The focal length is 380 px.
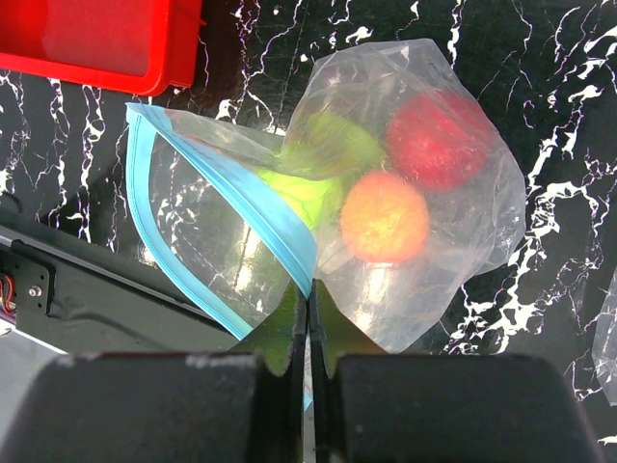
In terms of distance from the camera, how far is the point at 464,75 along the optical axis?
31.5 cm

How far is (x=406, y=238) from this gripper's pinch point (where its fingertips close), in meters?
0.20

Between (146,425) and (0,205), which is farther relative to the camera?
(0,205)

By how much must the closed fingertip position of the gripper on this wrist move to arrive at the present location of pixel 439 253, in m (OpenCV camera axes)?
(0.114, -0.004, 0.186)

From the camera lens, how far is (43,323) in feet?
1.60

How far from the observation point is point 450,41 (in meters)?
0.31

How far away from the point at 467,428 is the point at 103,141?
470 millimetres

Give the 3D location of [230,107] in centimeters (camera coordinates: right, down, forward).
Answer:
(-8.0, -12.6, 37.0)

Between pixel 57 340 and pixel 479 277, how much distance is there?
517 mm

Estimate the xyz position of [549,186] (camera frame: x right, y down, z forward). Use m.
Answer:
(0.200, -0.041, 0.316)

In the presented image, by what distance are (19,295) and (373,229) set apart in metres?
0.47

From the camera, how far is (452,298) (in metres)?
0.35

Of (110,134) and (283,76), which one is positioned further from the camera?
(110,134)

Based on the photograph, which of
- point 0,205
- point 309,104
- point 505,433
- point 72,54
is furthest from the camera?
point 0,205

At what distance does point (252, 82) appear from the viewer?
36.0 cm

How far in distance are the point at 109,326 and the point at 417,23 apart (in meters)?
0.47

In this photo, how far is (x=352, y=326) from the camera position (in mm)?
95

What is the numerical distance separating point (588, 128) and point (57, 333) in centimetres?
62.1

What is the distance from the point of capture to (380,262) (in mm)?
321

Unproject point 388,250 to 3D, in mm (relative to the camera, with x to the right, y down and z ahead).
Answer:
(65, 12, 322)

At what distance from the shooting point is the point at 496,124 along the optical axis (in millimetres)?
316

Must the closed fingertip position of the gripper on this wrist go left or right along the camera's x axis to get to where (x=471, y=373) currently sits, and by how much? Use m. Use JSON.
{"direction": "right", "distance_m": 0.016}

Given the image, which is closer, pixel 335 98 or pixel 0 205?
pixel 335 98

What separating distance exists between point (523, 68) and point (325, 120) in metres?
0.17

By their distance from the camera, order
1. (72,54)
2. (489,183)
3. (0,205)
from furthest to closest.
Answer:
(0,205) → (72,54) → (489,183)

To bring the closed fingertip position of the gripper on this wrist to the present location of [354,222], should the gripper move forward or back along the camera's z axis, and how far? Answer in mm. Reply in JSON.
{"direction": "forward", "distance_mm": 166}

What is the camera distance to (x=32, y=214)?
46.0cm
